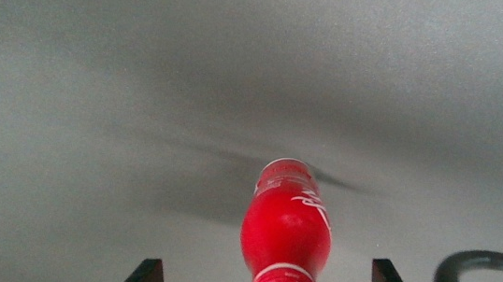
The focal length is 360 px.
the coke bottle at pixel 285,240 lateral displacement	1 centimeter to the right
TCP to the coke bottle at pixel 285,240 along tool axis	1 centimeter
